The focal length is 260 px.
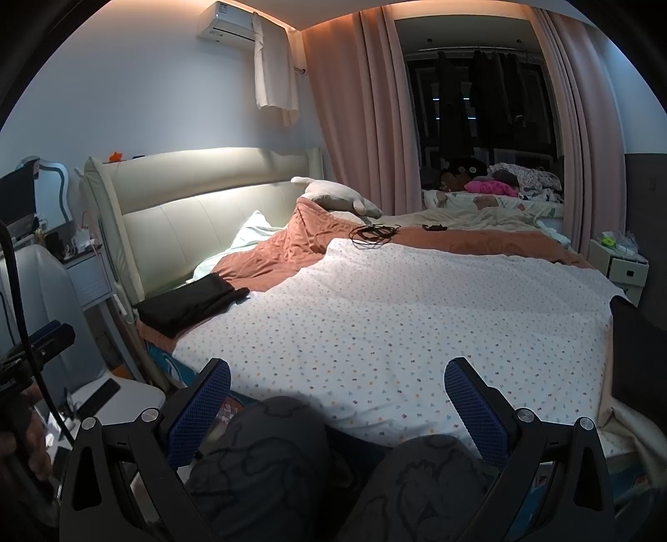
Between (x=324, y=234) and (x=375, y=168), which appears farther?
(x=375, y=168)

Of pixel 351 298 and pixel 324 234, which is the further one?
pixel 324 234

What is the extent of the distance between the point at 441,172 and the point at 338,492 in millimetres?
2499

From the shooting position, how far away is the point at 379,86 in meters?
1.522

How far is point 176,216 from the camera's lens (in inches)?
43.91

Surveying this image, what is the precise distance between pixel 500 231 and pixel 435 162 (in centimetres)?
157.4

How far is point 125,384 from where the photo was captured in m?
0.442

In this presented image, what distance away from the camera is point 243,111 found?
1525 mm

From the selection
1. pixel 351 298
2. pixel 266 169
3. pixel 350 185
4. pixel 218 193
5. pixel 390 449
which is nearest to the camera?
pixel 390 449

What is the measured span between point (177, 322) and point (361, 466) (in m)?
0.580

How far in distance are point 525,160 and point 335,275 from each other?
257.0 centimetres

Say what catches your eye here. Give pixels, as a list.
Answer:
- dark mass (633, 355)

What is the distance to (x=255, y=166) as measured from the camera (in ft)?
5.199

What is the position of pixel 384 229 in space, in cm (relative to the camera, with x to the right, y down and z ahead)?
(23.3, -27.8, 120.1)

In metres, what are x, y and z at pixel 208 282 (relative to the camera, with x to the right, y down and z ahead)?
(-0.462, -0.016, 0.844)

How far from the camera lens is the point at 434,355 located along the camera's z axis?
1.396ft

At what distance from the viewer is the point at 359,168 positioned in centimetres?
192.5

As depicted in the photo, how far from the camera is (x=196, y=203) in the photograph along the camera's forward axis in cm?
122.3
